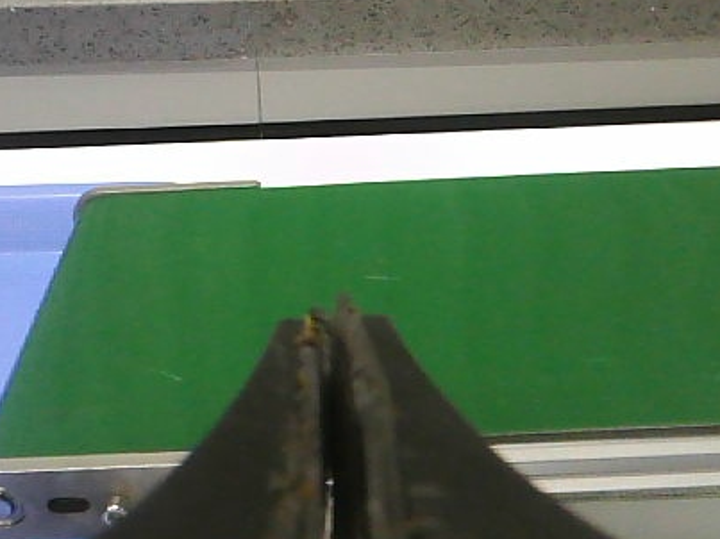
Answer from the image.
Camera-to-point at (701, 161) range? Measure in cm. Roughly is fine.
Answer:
approximately 51 cm
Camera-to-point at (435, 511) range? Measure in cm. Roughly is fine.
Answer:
approximately 7 cm
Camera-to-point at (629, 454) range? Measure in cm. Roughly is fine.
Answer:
approximately 26 cm
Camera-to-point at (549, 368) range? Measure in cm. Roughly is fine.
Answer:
approximately 28 cm
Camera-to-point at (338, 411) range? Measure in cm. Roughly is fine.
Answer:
approximately 11 cm
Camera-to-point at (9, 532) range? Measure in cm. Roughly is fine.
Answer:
approximately 26 cm
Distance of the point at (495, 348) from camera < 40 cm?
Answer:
yes
